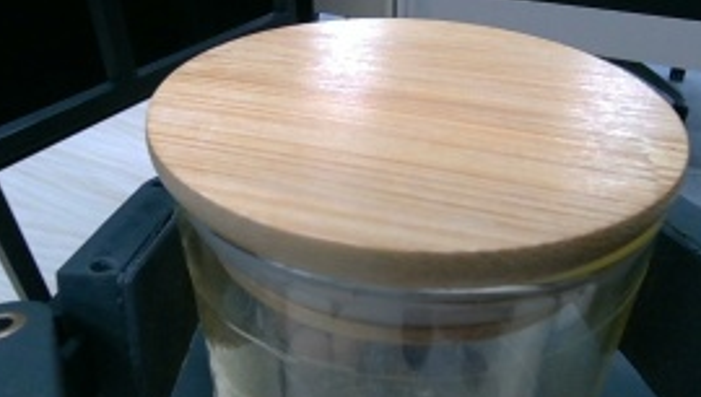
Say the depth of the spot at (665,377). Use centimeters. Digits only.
8.2
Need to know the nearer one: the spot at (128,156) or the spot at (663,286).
spot at (663,286)
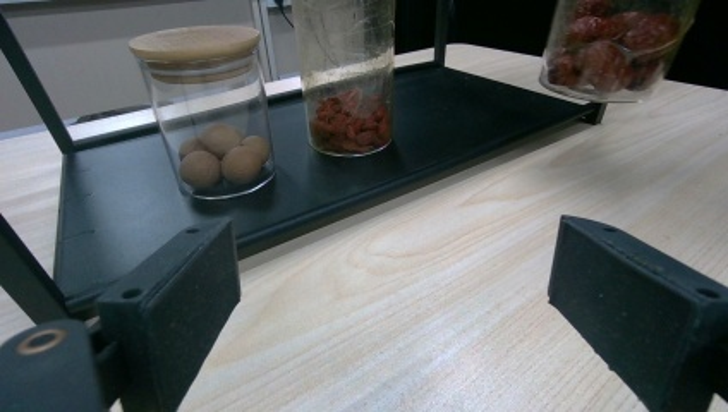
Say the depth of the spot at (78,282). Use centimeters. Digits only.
17.1
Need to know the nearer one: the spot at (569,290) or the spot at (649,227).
spot at (569,290)
